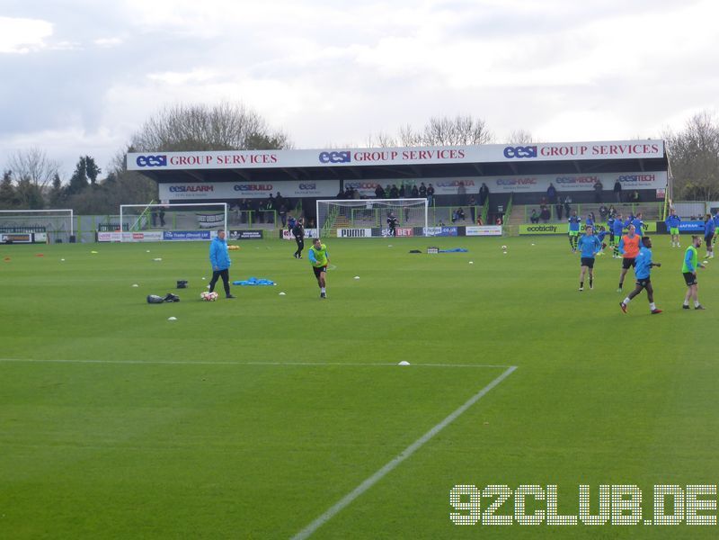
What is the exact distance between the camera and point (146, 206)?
70688 millimetres

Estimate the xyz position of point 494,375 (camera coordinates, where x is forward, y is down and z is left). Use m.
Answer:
(13.29, 1.58, -2.03)

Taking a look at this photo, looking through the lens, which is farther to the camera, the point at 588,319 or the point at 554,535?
the point at 588,319

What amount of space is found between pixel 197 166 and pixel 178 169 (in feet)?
5.52

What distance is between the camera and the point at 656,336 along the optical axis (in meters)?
16.8

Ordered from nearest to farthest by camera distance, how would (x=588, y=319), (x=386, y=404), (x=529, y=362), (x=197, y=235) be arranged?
(x=386, y=404)
(x=529, y=362)
(x=588, y=319)
(x=197, y=235)

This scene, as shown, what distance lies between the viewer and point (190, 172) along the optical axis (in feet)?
256

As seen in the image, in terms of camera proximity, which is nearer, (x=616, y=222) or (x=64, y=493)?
(x=64, y=493)

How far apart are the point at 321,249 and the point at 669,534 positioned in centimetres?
1843

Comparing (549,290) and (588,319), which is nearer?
(588,319)

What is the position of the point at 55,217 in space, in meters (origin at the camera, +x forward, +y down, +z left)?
(72.00, -4.28, 24.74)

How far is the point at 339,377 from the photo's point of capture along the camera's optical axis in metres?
13.4

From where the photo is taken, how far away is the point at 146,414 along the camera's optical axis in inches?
435

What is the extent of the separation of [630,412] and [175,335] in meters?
10.4

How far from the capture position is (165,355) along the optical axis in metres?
15.8

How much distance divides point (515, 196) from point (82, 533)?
70121 millimetres

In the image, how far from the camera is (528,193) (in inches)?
2943

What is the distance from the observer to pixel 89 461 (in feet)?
29.5

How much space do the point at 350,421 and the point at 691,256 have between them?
41.0 feet

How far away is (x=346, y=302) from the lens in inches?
939

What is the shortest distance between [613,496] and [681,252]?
37353 mm

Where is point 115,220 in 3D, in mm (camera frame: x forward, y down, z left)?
(75688, -4264, 20857)

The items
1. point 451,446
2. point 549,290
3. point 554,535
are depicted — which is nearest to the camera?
point 554,535
